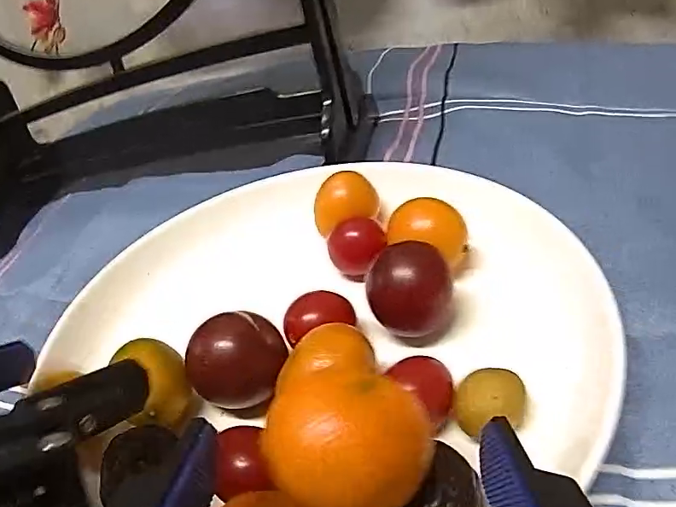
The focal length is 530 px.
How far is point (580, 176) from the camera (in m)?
0.300
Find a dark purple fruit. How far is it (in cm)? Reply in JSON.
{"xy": [236, 353], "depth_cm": 19.3}
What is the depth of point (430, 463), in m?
0.152
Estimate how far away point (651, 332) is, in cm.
20.2
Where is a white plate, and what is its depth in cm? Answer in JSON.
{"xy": [535, 300], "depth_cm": 21.6}
